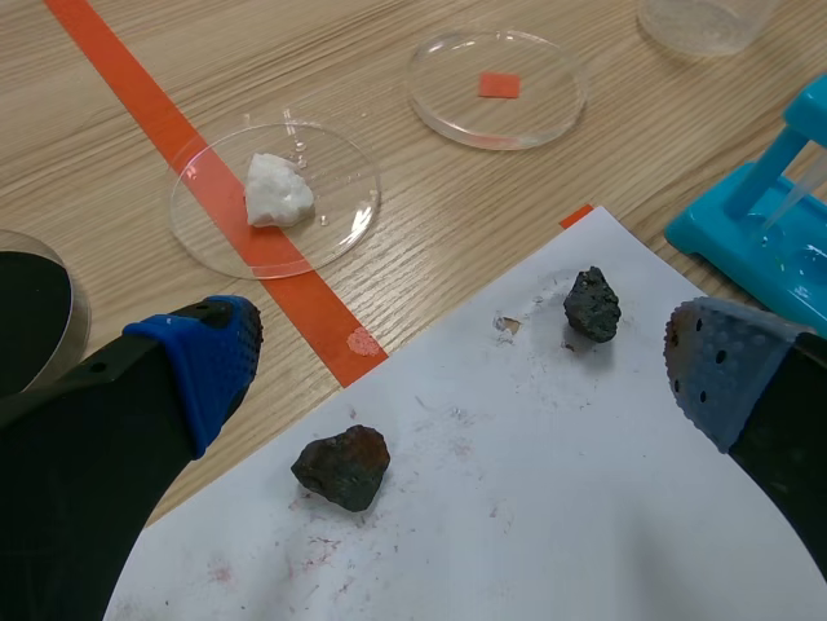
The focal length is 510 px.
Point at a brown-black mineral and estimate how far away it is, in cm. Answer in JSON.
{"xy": [343, 467], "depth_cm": 14.8}
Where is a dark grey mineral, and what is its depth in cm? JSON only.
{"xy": [592, 305], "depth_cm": 17.8}
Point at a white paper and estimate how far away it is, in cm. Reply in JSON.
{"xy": [517, 518], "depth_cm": 15.8}
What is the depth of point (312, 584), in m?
0.15
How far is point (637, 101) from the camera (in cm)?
26.1
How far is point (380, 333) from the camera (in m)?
0.19
